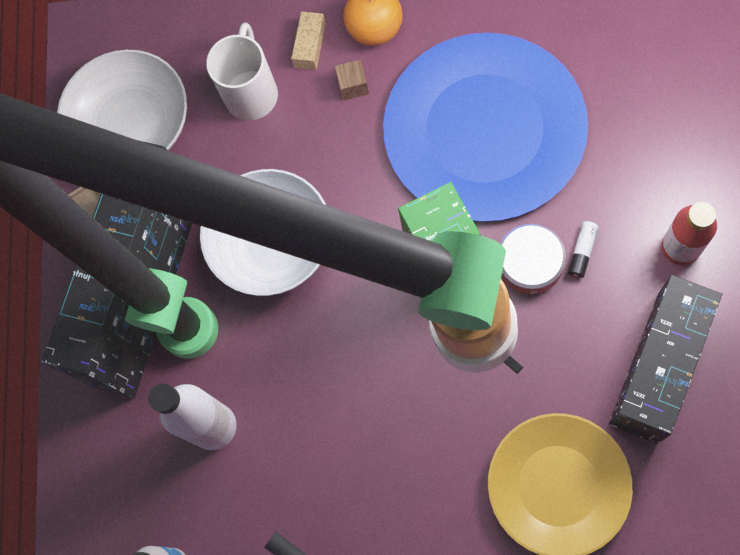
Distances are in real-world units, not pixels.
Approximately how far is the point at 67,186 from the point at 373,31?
466 millimetres

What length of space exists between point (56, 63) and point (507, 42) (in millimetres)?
633

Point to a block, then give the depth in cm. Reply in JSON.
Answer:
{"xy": [352, 79], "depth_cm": 140.9}

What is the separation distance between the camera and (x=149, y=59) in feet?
4.743

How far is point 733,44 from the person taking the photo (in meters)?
1.412

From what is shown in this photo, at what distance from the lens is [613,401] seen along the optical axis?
130.0 cm

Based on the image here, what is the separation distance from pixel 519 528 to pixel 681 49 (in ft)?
2.194

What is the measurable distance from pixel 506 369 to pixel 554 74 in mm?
403

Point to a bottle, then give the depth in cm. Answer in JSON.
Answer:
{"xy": [194, 415], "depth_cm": 117.5}

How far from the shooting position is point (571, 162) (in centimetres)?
137.4

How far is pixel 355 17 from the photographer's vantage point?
1401 mm

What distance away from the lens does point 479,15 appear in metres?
1.457

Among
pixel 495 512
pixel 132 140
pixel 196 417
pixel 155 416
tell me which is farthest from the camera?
pixel 155 416

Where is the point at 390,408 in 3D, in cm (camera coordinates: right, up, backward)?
(2.6, -16.4, -132.3)

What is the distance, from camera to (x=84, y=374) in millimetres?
1203

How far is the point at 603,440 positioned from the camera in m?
1.270

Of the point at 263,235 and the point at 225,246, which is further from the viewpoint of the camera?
the point at 225,246

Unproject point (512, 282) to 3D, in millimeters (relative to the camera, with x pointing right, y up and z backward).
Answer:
(177, -6, -1320)

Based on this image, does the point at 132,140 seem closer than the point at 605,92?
Yes
